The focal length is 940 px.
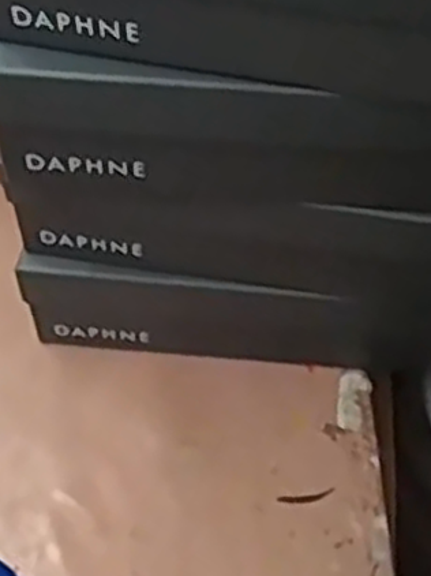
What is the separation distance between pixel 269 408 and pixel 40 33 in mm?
336

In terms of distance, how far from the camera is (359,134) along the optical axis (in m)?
0.524

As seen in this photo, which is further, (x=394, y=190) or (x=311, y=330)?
(x=311, y=330)

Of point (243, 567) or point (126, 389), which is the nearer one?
point (243, 567)

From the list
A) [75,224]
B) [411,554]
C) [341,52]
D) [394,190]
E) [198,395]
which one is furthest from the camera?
[411,554]

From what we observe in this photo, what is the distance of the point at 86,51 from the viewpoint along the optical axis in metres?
0.516

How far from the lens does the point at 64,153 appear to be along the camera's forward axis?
56.8 centimetres

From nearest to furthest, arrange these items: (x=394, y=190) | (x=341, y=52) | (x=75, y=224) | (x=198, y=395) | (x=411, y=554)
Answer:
(x=341, y=52) → (x=394, y=190) → (x=75, y=224) → (x=198, y=395) → (x=411, y=554)

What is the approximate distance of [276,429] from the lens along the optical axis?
2.328ft

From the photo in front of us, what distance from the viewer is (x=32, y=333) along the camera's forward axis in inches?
29.45

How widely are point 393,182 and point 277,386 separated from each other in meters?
0.231

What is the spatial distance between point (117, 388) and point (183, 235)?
150 millimetres

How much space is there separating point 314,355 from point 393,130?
0.844 feet

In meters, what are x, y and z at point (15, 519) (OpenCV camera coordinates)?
(-0.135, 0.154, 0.676)

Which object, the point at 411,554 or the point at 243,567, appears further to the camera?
the point at 411,554

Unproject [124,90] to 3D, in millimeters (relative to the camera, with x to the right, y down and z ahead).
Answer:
(-51, -111, 522)

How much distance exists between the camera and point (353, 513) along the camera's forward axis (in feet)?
2.192

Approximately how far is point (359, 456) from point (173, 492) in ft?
0.439

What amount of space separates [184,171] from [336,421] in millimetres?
242

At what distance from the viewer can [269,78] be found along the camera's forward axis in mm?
501

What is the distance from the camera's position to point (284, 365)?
2.420 feet

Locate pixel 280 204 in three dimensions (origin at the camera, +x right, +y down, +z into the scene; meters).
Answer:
(0.041, -0.053, 0.592)

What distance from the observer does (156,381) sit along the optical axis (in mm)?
729
